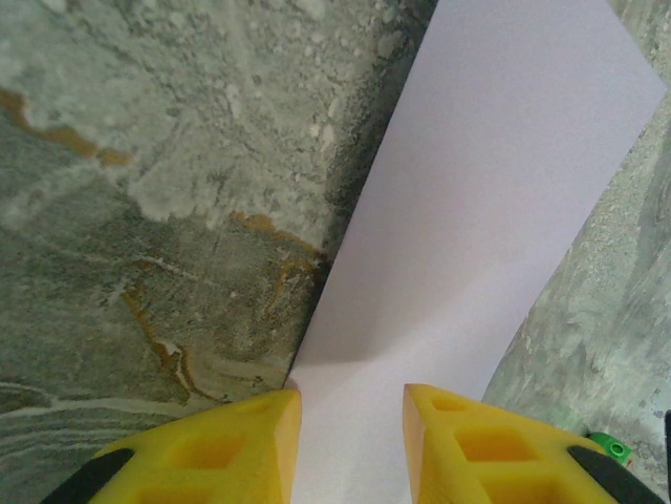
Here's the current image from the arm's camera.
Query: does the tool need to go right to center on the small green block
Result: Yes
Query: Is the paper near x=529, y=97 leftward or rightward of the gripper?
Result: right
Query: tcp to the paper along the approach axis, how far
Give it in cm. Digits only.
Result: 3.5
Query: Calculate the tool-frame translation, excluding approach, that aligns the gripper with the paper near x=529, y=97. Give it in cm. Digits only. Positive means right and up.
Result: 4.3, 6.3
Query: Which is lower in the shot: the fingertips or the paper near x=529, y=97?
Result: The fingertips
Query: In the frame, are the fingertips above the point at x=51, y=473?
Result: Yes
